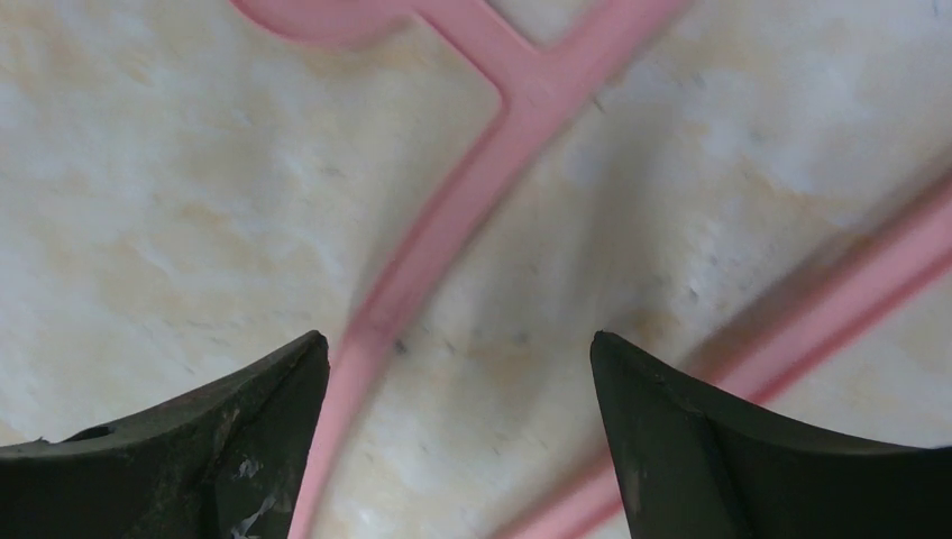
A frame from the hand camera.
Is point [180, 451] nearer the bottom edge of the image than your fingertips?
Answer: Yes.
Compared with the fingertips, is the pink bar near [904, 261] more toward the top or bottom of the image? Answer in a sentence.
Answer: The pink bar near [904, 261] is nearer the top of the image than the fingertips.
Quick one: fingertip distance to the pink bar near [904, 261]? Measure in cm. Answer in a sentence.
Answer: From the fingertips, the distance to the pink bar near [904, 261] comes to 12.5 cm.
